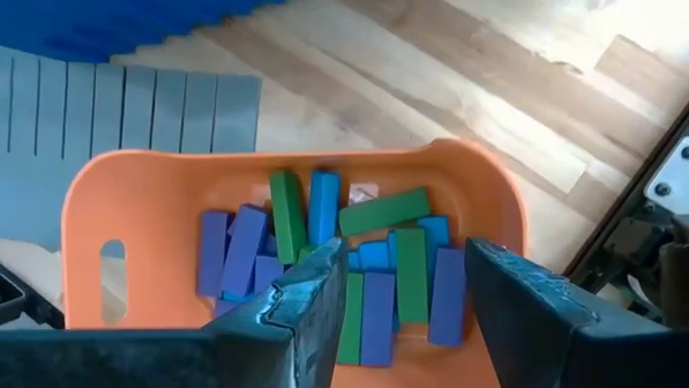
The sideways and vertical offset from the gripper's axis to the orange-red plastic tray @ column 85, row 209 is 20.3cm left and 4.4cm down.
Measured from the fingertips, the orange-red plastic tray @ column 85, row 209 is 24.4cm away.
